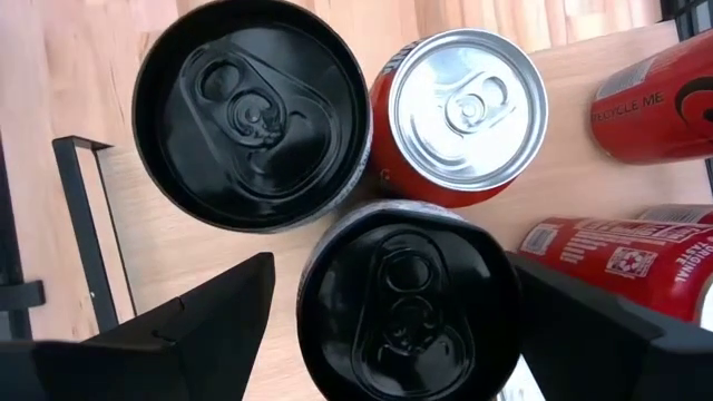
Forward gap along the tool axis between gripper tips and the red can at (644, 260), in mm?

Approximately 31 mm.

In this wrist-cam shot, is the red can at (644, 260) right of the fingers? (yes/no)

Yes.

